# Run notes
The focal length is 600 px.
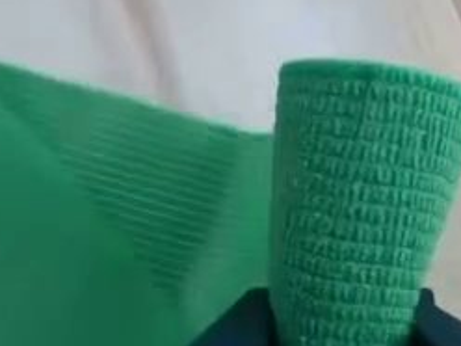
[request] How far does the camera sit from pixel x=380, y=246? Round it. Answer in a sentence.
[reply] Pixel x=380, y=246 is at a depth of 3 in.
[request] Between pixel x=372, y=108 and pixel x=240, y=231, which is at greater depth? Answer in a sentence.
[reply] Of pixel x=372, y=108 and pixel x=240, y=231, the camera is farther from pixel x=240, y=231.
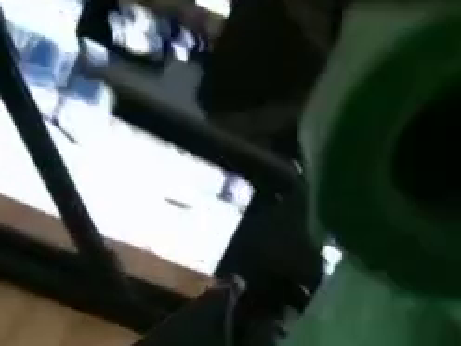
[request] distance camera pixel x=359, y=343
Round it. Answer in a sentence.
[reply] The range from the camera to pixel x=359, y=343 is 3 in.
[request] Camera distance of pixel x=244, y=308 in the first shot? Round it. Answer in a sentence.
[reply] The distance between the lens and pixel x=244, y=308 in the first shot is 4 in.
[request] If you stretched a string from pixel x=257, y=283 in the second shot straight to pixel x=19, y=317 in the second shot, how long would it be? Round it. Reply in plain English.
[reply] Straight-line distance, pixel x=257, y=283 in the second shot to pixel x=19, y=317 in the second shot: 9 in.
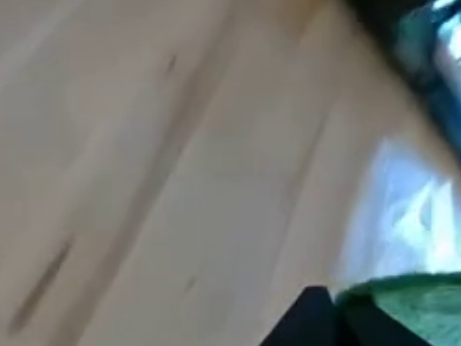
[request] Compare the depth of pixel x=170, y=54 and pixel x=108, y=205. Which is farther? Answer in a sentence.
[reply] Of pixel x=170, y=54 and pixel x=108, y=205, the camera is farther from pixel x=170, y=54.
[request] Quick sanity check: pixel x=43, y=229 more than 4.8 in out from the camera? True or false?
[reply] true
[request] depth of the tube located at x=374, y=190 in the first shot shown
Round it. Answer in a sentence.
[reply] The camera depth at the tube located at x=374, y=190 in the first shot shown is 3 in.
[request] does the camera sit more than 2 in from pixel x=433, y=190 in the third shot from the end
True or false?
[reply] true
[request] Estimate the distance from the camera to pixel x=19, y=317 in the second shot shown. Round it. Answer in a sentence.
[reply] In camera coordinates, pixel x=19, y=317 in the second shot shown has a depth of 21 in.
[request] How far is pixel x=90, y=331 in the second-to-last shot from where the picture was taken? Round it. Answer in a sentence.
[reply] The camera sees pixel x=90, y=331 in the second-to-last shot at a depth of 22 in.
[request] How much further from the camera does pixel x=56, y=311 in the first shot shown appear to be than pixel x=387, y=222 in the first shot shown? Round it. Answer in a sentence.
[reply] The depth gap between pixel x=387, y=222 in the first shot shown and the farther pixel x=56, y=311 in the first shot shown is 3 in.
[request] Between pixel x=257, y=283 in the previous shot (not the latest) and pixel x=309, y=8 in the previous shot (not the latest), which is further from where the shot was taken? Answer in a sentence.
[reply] Between pixel x=257, y=283 in the previous shot (not the latest) and pixel x=309, y=8 in the previous shot (not the latest), the one that lies farther from the camera is pixel x=257, y=283 in the previous shot (not the latest).
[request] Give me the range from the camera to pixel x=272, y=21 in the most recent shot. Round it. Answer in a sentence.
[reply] Pixel x=272, y=21 in the most recent shot appears at a camera distance of 17 in.
